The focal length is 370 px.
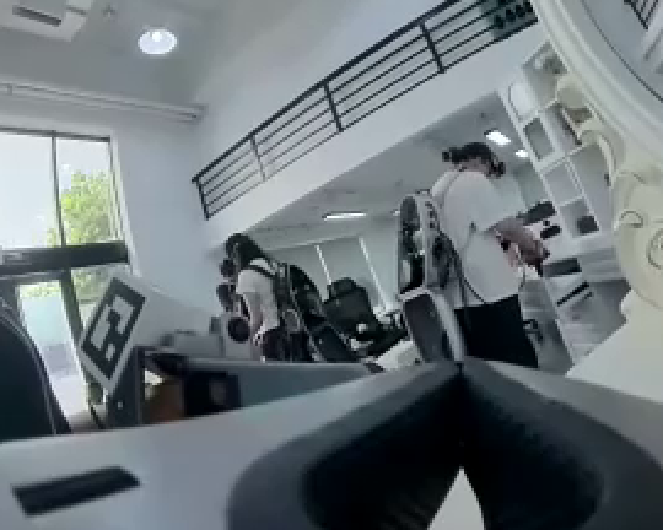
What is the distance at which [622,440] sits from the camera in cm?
5.7

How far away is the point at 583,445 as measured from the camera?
0.195 ft

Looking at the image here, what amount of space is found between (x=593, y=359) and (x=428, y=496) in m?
0.394

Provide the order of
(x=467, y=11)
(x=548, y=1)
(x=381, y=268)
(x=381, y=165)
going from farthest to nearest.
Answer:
(x=381, y=268) → (x=381, y=165) → (x=467, y=11) → (x=548, y=1)

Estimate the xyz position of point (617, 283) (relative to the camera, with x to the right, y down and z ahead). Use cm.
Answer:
(136.5, 15.5, 147.6)

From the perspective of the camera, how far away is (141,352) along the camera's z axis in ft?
0.693

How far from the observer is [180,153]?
6361 mm

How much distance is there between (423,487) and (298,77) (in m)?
5.433

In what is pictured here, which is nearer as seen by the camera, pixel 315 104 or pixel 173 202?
pixel 315 104

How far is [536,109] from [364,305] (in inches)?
105.53

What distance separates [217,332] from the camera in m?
0.257

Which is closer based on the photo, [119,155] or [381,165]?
[381,165]

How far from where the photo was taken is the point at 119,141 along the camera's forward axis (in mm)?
5631

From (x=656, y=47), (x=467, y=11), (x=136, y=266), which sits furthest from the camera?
(x=136, y=266)

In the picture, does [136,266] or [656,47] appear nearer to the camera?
[656,47]

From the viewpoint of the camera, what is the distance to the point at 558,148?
70.59 inches

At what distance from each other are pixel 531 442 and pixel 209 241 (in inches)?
260.99

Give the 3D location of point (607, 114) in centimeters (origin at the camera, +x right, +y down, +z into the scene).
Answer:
(28.7, -15.5, 29.5)

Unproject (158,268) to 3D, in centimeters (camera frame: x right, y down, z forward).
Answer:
(-254.8, 11.2, 569.7)

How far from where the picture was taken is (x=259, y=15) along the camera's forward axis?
5013 millimetres

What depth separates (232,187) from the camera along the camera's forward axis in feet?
19.672

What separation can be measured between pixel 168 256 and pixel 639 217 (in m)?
6.200

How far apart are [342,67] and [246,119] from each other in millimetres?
1849
